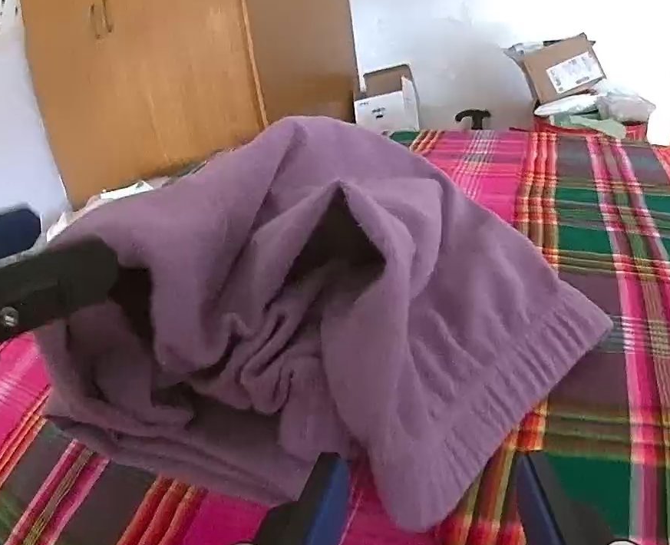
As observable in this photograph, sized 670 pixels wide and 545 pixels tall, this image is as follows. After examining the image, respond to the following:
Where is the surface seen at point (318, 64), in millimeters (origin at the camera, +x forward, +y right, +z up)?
(1185, -64, 556)

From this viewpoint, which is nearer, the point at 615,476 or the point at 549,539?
the point at 549,539

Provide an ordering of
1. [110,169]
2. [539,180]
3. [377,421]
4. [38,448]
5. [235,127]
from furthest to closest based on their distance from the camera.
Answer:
[110,169]
[235,127]
[539,180]
[38,448]
[377,421]

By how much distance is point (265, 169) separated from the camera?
179mm

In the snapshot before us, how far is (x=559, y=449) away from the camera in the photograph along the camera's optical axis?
155 millimetres

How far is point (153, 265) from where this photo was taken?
13.5 centimetres

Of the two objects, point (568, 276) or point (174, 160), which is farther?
point (174, 160)

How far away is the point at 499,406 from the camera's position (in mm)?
167

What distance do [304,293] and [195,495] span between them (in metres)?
0.101

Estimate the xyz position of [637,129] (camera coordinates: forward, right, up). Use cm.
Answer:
(92.6, 69.3, 37.3)

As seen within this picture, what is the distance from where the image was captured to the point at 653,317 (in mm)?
203

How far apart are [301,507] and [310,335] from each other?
2.59 inches

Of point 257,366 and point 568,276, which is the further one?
point 568,276

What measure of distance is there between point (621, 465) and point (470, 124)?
4.328ft

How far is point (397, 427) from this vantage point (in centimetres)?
12.4

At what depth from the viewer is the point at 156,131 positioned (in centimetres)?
109.5

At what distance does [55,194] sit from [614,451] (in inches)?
64.32

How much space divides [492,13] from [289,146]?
1.258 m

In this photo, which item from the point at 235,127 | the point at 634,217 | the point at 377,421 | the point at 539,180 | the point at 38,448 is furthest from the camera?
the point at 235,127

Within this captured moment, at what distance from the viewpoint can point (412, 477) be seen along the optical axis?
0.127 m

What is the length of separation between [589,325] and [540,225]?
5.16 inches

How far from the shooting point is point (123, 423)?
165mm

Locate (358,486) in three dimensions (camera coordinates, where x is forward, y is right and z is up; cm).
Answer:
(16.3, 0.7, -7.9)
